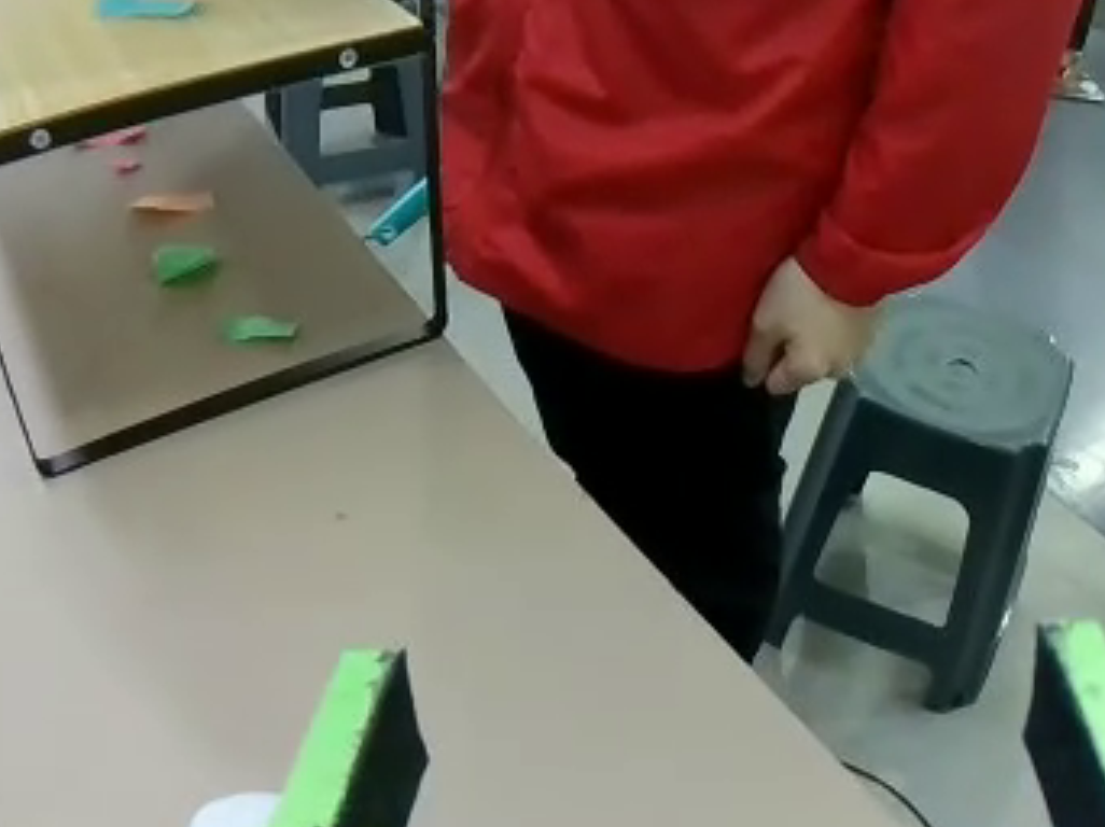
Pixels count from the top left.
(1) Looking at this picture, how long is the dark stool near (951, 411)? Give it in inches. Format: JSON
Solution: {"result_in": 17}
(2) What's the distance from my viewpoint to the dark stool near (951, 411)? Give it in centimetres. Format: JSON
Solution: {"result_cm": 126}
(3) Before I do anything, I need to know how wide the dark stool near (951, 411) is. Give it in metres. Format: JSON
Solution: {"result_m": 0.26}
